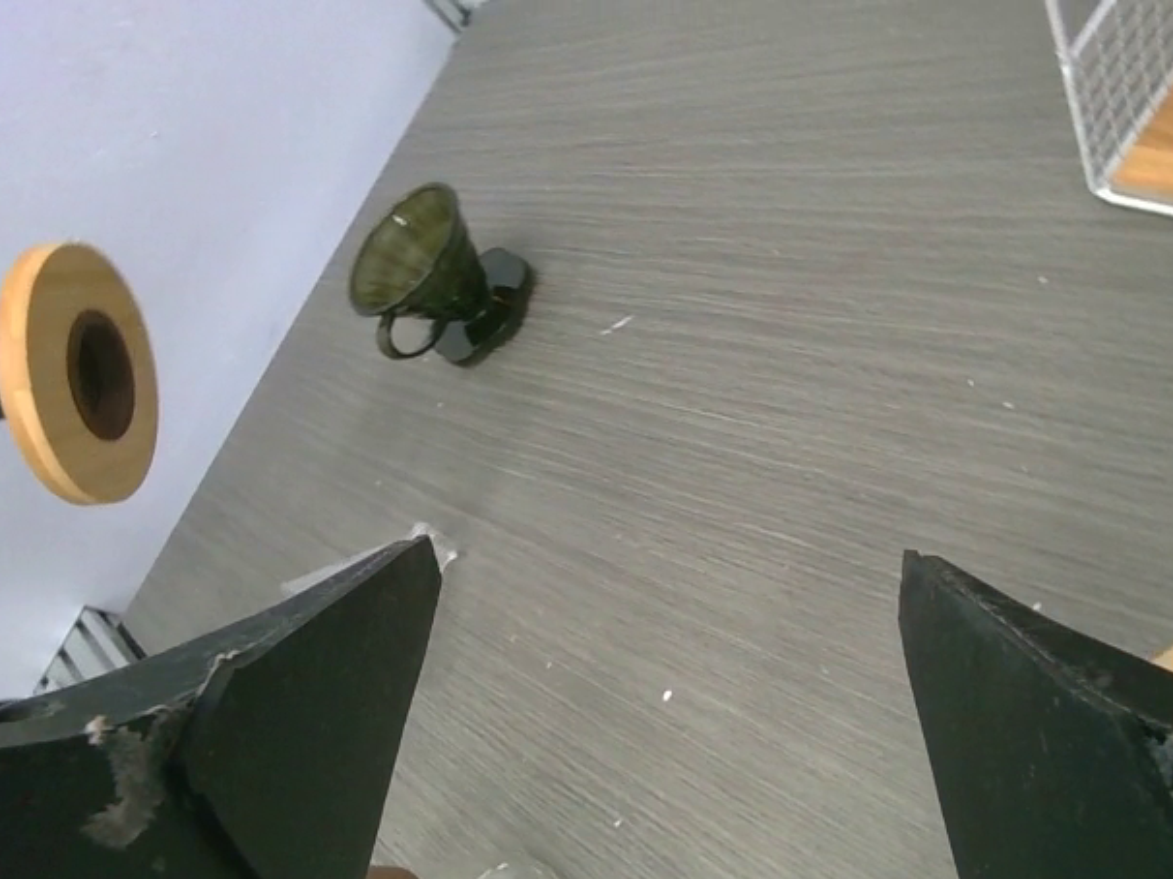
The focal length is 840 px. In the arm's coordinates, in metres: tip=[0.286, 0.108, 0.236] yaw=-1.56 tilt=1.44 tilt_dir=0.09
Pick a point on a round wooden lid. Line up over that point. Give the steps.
Round wooden lid: pixel (74, 368)
Where the gripper would land: (990, 771)
Offset right in the image: about -0.296 m
Offset up in the image: about 0.156 m
Image right, in the arm's axes = (cos(yaw), sin(yaw)) = (cos(-1.56), sin(-1.56)) = (0.011, -1.000)
Image up, in the arm's axes = (-sin(yaw), cos(yaw)) = (1.000, 0.011)
Move = offset right * image right + offset up * image up = -0.296 * (0.011, -1.000) + 0.156 * (1.000, 0.011) = (0.153, 0.298) m
Goal = tip + move = (0.286, 0.108) + (0.153, 0.298) = (0.439, 0.406) m
Distance to move = sqrt(0.153^2 + 0.298^2) = 0.335 m
Already lined up (within 0.02 m)? 0.335 >= 0.02, so no
